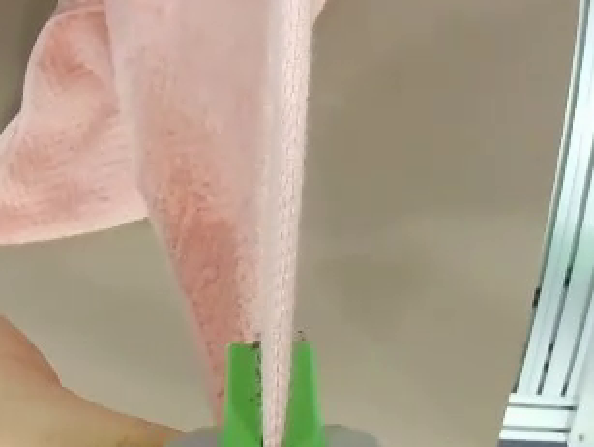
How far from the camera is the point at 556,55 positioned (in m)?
0.51

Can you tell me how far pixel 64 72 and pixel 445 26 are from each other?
29.3cm

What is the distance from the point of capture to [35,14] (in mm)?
514

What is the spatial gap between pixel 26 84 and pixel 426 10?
309 mm

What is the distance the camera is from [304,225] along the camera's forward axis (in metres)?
0.56

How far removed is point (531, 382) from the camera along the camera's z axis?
2.438 ft

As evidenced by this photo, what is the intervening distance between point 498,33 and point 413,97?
0.08 metres

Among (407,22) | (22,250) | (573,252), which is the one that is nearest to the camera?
(407,22)

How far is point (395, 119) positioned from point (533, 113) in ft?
0.36

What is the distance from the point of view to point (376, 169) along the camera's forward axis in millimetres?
541

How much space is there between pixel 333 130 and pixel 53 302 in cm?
28.0

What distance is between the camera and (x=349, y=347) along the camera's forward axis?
58.4 cm

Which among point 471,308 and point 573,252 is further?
point 573,252

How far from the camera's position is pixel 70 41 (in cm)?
49.1

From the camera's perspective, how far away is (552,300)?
28.12 inches

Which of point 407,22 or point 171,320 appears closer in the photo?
point 407,22

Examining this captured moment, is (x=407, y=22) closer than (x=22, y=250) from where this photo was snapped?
Yes

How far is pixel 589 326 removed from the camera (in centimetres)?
72.3

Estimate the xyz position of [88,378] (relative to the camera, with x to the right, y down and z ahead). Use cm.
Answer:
(-18.6, 13.9, 59.8)

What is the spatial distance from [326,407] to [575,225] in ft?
1.05

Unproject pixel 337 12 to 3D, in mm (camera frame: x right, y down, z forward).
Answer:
(31, -158, 509)

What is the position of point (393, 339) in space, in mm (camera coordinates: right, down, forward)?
(81, 98, 581)

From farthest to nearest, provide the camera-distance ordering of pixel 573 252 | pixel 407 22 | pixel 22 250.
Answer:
pixel 573 252 → pixel 22 250 → pixel 407 22
